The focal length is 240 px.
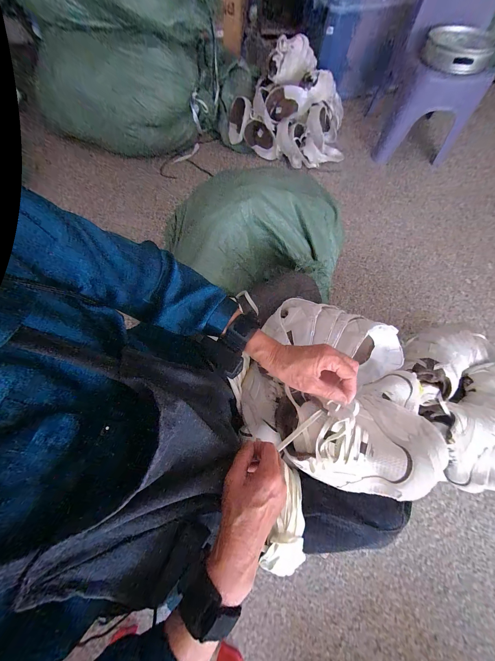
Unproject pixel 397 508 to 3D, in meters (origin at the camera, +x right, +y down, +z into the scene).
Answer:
(0.230, 0.274, 0.369)

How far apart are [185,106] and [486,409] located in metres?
1.665

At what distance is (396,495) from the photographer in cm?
33.4

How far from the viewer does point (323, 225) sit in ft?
2.303

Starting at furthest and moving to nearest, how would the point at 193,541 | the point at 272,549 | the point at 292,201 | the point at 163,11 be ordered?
the point at 163,11 → the point at 292,201 → the point at 272,549 → the point at 193,541

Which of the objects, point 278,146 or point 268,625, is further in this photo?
point 278,146

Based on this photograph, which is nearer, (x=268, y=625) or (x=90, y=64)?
(x=268, y=625)

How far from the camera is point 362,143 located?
3.983ft

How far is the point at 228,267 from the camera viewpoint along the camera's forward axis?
0.592 meters

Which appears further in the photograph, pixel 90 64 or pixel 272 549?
pixel 90 64

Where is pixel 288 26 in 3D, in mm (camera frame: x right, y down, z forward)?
(222, -1647, 1302)

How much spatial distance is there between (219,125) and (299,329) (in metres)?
1.336

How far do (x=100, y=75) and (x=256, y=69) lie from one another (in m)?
0.750

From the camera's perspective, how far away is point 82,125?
1.185m

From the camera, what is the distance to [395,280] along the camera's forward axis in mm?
995

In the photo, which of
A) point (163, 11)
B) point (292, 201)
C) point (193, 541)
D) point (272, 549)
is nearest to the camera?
point (193, 541)

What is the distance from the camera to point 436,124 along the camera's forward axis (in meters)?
1.127

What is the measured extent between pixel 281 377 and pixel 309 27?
1775 millimetres

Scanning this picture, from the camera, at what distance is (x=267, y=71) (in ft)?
3.854

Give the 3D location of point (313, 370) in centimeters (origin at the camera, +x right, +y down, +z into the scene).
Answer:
(8.7, 5.3, 31.9)

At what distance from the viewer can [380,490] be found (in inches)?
13.82

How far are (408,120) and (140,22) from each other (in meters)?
1.233

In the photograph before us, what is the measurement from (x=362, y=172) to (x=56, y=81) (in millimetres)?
1532
